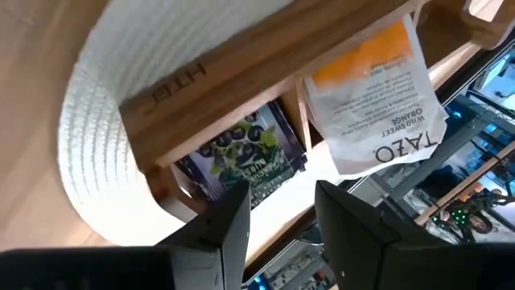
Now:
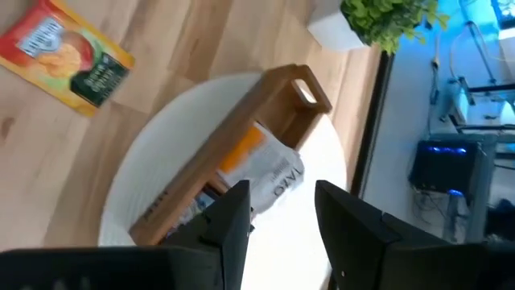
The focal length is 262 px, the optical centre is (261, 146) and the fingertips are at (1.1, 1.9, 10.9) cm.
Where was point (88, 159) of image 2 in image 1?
out of view
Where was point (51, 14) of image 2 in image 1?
out of view
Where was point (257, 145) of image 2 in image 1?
[391, 62]
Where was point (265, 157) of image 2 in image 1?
[392, 89]
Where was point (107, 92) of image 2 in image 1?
out of view
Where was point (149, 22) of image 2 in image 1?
out of view
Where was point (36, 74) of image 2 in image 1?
out of view
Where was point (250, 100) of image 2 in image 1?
out of view
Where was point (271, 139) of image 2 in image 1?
[417, 61]
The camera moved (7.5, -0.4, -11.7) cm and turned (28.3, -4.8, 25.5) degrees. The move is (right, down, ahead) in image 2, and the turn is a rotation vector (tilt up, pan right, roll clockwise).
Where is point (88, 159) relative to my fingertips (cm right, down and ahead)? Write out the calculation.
In image 1: out of view, so can't triangulate
Depth by eye ≈ 22.5 cm
Right of the camera ≈ -15.2 cm
Down from the camera ≈ 1.2 cm
Offset = (right, down, depth) - fingertips = (-15.2, 1.2, 22.5) - (1.1, 1.9, 10.9) = (-16.3, -0.7, 11.6) cm
Between the fingers? no
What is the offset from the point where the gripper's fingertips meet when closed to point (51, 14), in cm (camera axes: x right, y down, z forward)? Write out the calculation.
In image 1: out of view, so can't triangulate
Depth by eye ≈ 20.3 cm
Right of the camera ≈ -16.5 cm
Down from the camera ≈ -10.3 cm
Offset = (right, down, depth) - fingertips = (-16.5, -10.3, 20.3) - (1.1, 1.9, 10.9) = (-17.6, -12.2, 9.4) cm
Between the fingers? no
